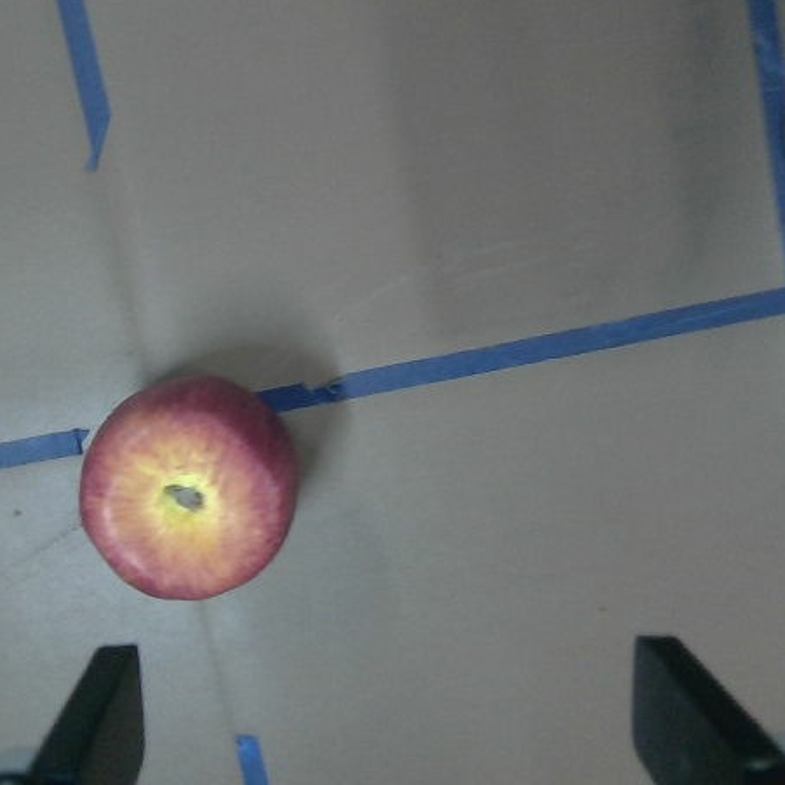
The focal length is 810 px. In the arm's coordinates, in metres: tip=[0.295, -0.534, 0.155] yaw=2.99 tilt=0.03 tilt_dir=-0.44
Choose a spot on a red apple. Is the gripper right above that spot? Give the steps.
Red apple: pixel (188, 484)
Where the gripper would land: (366, 474)
Error right in the picture ≈ -0.057 m
Error up in the picture ≈ 0.013 m
Picture right, in the arm's axes = (cos(yaw), sin(yaw)) = (cos(2.99), sin(2.99)) = (-0.989, 0.151)
Picture up, in the arm's axes = (-sin(yaw), cos(yaw)) = (-0.151, -0.989)
Move = error right · picture right + error up · picture up = -0.057 · (-0.989, 0.151) + 0.013 · (-0.151, -0.989) = (0.054, -0.021) m
Target = tip + move = (0.295, -0.534) + (0.054, -0.021) = (0.349, -0.555) m
Length of the move = √(0.054² + (-0.021)²) = 0.058 m
Lined up (within 0.02 m)? 0.058 ≥ 0.02, so no
